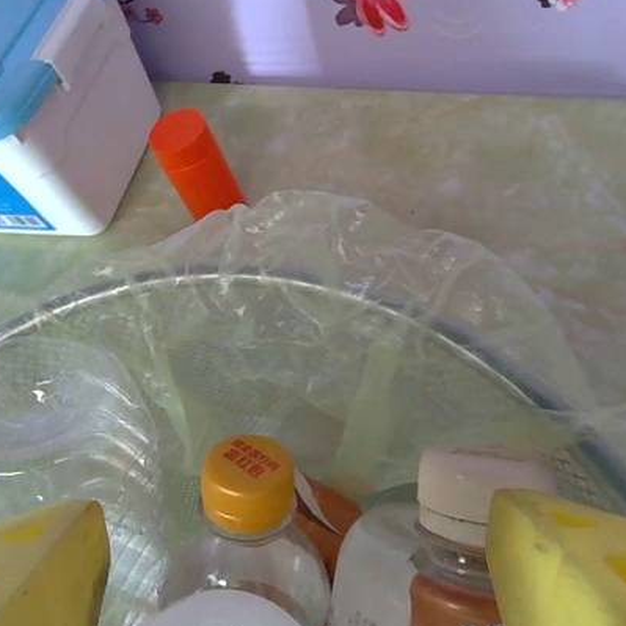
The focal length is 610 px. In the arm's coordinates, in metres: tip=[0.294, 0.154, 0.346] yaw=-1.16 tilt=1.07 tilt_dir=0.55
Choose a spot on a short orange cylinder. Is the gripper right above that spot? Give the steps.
Short orange cylinder: pixel (181, 138)
Spot straight below the gripper: (398, 620)
Gap right in the image ≈ -0.144 m
Gap up in the image ≈ 0.365 m
Image right, in the arm's axes = (cos(yaw), sin(yaw)) = (cos(-1.16), sin(-1.16)) = (0.399, -0.917)
Image up, in the arm's axes = (-sin(yaw), cos(yaw)) = (0.917, 0.399)
Move = gap right · image right + gap up · image up = -0.144 · (0.399, -0.917) + 0.365 · (0.917, 0.399) = (0.277, 0.278) m
Goal = tip + move = (0.294, 0.154) + (0.277, 0.278) = (0.571, 0.432) m
Distance to move = √(0.277² + 0.278²) = 0.392 m
Lined up (within 0.02 m)? 0.392 ≥ 0.02, so no
